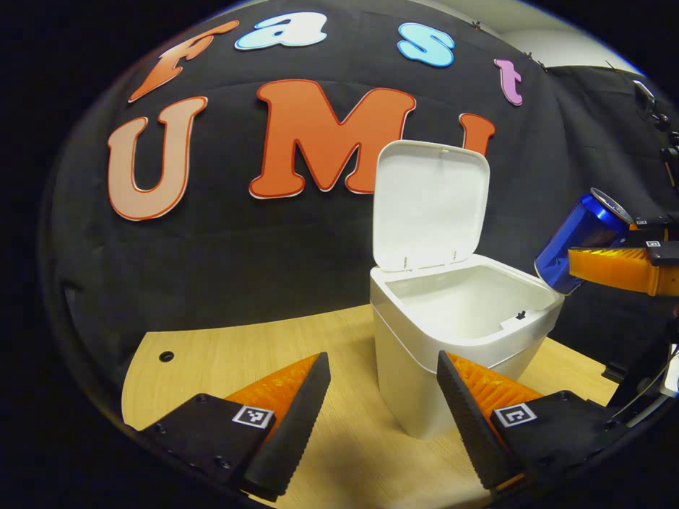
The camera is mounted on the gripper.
nearer the camera, the light wooden table at 222,362 or the spot at 443,166	The spot at 443,166
far object the spot at 524,291 vs the spot at 257,331	The spot at 257,331
the spot at 217,171 depth value	15.7 inches
larger camera distance the spot at 530,381 or the spot at 421,110	The spot at 421,110
distance from camera to the spot at 448,281	13.1 inches
3D dist the spot at 448,281 to the light wooden table at 222,362	22.5 inches
spatial distance the spot at 421,110 to the spot at 443,166	12.8 inches
measured distance the spot at 257,331 to the spot at 217,171	18.1 inches
